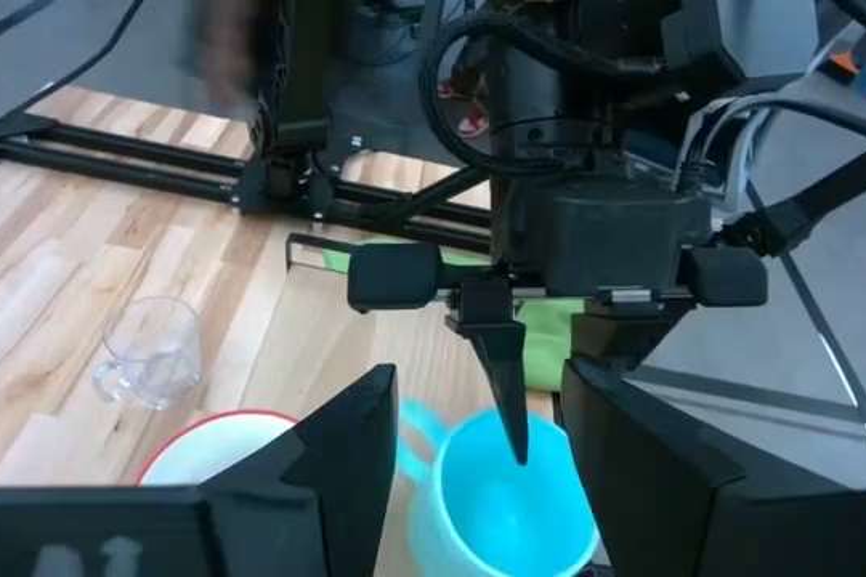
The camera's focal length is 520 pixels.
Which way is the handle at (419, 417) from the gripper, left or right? Left
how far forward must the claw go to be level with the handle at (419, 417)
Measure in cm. ~22.0 cm
